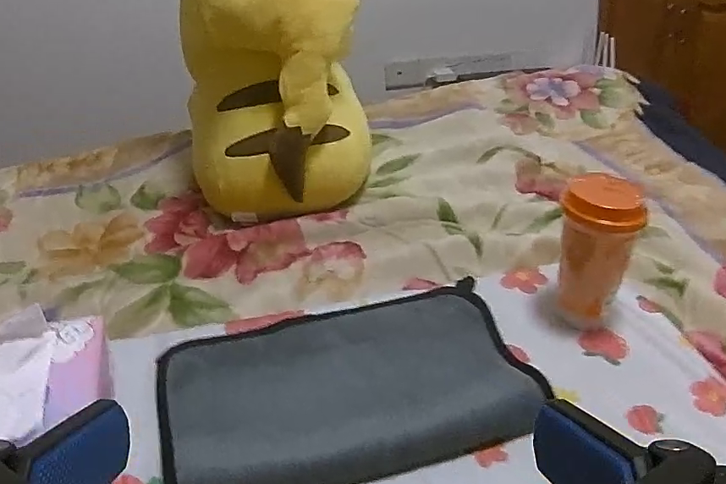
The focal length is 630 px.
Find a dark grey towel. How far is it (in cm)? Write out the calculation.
Pixel: (304, 405)
Endpoints: (160, 436), (513, 361)
Apparent size = √((513 - 160)² + (436 - 361)²) = 361 px
Actual size ≈ 29.6 cm
Depth = focal length × actual size / apparent size = 630 × 29.6 / 361 = 51.7 cm
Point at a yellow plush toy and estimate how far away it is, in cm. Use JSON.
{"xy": [266, 0], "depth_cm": 64.8}
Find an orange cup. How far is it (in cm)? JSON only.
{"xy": [605, 206], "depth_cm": 49.8}
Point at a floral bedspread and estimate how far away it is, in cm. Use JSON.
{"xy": [107, 233], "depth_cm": 80.0}
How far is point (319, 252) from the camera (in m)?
0.74
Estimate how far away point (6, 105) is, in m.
1.56
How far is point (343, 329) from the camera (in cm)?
57.1
